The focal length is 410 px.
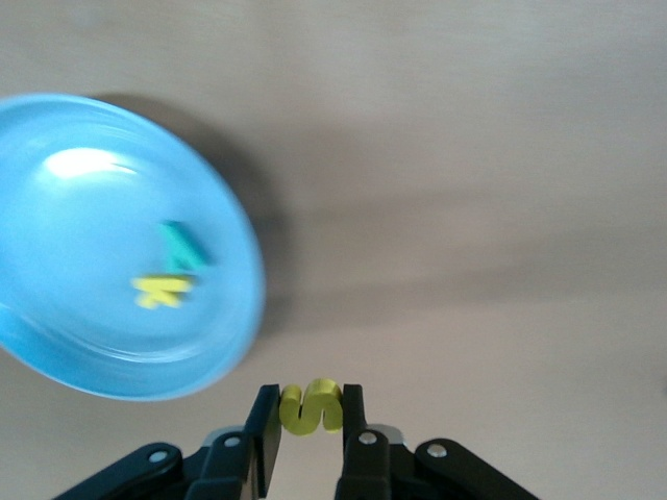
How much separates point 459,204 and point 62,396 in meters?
0.332

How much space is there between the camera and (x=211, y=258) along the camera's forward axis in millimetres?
251

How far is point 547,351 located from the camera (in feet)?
0.878

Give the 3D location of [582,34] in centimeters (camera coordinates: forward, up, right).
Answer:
(19.6, 10.7, 12.0)

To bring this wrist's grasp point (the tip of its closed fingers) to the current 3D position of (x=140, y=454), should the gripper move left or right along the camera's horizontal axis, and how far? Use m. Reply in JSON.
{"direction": "left", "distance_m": 0.043}

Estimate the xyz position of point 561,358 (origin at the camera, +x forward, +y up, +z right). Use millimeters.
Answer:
(269, -70, 151)

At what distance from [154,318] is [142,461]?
0.183 metres

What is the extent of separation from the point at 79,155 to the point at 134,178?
0.034 metres

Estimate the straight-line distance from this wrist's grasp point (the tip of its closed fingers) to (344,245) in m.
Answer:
0.109

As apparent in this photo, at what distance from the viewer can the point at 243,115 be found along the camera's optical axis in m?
0.222

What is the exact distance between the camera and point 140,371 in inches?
11.13

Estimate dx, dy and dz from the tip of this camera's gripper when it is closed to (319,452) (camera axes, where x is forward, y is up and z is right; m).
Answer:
(0.155, -0.095, -0.003)

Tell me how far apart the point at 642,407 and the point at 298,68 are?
31.8 centimetres

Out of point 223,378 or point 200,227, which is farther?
point 223,378

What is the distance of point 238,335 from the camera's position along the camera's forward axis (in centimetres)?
25.6

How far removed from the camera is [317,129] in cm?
22.3

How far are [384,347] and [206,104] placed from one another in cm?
18.7

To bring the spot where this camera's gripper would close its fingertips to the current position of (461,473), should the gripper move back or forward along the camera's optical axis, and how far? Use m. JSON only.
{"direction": "back", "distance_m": 0.065}

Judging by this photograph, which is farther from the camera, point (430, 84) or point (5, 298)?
point (5, 298)

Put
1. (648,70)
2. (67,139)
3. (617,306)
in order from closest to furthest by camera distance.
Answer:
(648,70) < (67,139) < (617,306)

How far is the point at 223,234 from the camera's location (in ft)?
0.792

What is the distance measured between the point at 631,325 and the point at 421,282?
0.137 m

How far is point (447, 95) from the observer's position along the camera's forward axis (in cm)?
21.1

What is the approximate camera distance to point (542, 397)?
11.12 inches

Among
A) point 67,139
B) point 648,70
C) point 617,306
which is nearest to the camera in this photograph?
point 648,70

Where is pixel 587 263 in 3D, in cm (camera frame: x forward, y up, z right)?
(24.2, -0.5, 15.1)

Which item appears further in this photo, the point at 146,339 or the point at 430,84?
the point at 146,339
